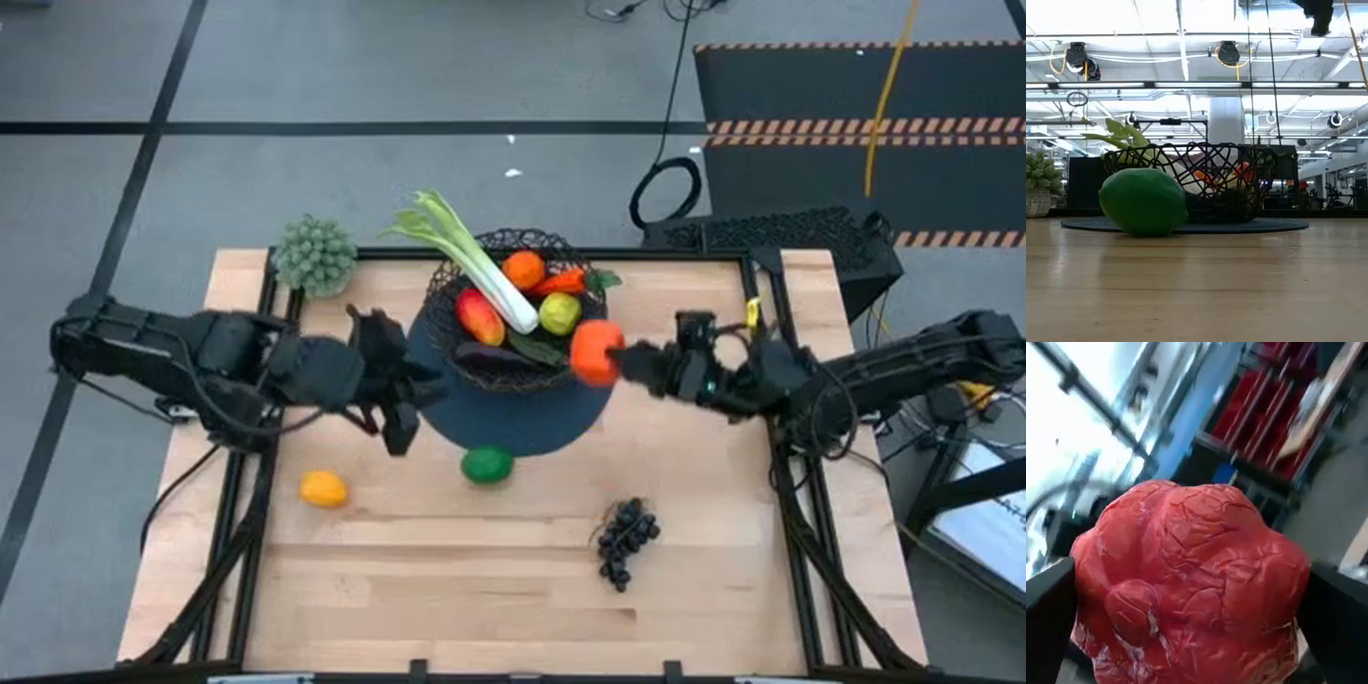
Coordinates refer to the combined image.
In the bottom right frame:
Is the tomato @ (1186, 581) less than 38 mm away from the gripper tips or not? (Y/N)
Y
